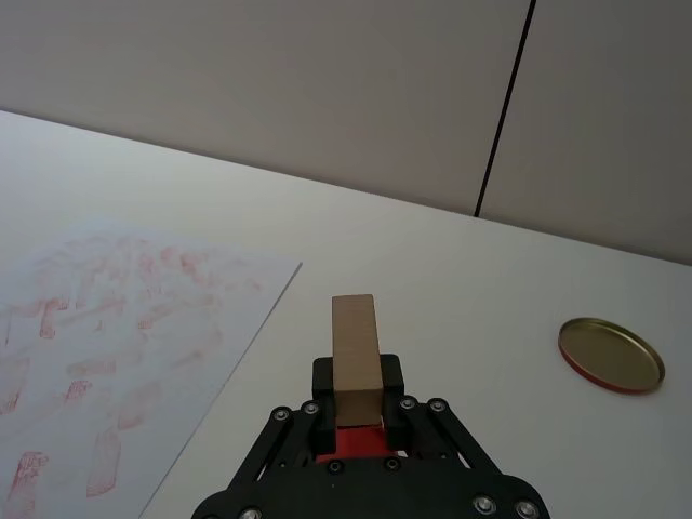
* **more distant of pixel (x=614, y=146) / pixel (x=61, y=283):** pixel (x=614, y=146)
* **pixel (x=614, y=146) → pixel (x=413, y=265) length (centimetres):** 23.1
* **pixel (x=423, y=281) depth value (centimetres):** 34.2
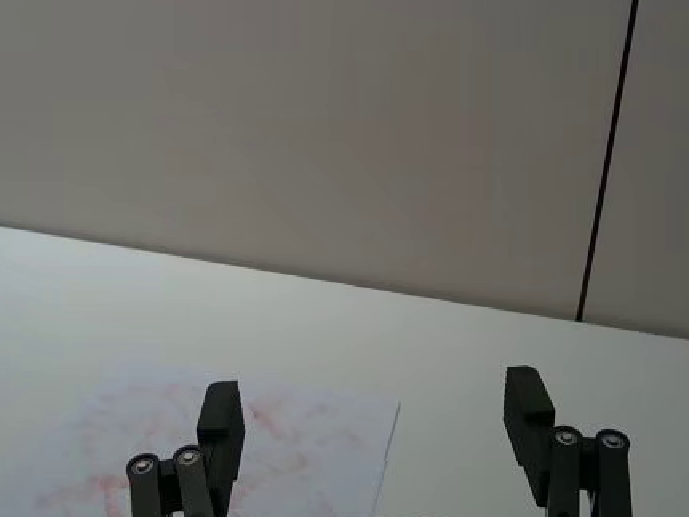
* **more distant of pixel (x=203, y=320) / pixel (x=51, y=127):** pixel (x=51, y=127)
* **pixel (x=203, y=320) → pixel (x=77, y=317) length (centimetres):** 9.6
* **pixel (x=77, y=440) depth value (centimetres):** 37.1
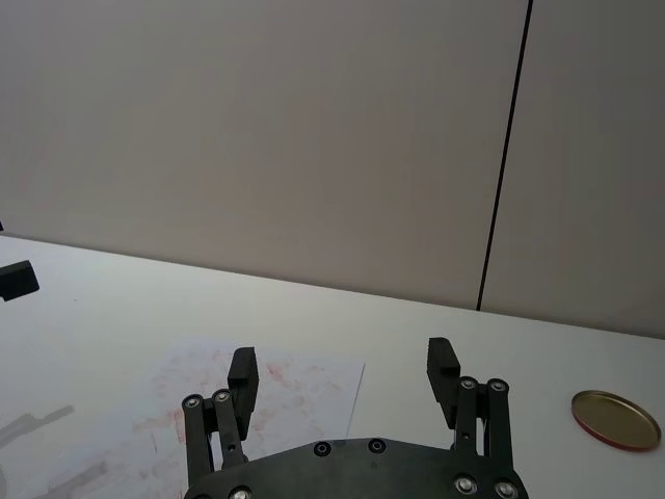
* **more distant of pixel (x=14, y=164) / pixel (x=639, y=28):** pixel (x=14, y=164)
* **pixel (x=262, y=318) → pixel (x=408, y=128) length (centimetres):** 28.2
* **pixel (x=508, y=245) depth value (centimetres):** 51.7
